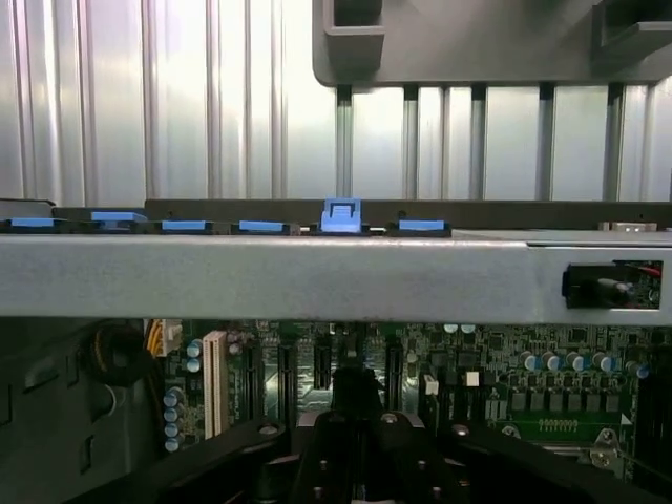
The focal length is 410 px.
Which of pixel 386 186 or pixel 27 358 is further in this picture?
pixel 386 186

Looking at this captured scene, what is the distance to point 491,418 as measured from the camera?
23.7 centimetres

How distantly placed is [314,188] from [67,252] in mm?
176

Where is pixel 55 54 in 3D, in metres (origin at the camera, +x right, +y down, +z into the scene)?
(-0.171, -0.124, 0.250)

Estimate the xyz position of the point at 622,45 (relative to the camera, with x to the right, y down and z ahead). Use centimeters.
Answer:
(15.0, -11.1, 21.4)

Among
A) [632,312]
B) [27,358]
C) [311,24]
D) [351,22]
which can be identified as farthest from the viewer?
[311,24]

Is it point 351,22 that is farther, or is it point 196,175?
point 196,175

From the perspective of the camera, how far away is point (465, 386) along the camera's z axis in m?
0.226

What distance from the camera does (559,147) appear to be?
24.4 cm

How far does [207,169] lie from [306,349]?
4.87 inches

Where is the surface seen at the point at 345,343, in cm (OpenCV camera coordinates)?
(0.6, 5.0, 23.7)

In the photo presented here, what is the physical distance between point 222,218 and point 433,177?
0.127 metres

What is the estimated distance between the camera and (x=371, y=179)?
9.79 inches

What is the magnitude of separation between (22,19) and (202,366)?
237 millimetres

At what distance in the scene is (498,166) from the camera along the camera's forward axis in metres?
0.246

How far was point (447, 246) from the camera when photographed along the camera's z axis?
0.082 m

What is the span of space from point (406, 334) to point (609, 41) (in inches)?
7.59

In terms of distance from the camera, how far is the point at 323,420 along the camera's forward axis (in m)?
0.111

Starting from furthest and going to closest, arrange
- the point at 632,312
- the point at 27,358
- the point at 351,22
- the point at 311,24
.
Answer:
the point at 311,24 > the point at 351,22 > the point at 27,358 > the point at 632,312

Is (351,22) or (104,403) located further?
(351,22)

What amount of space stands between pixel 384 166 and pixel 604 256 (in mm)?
176

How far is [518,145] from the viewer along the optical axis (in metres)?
0.245

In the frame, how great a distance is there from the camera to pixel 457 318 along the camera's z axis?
0.083 m
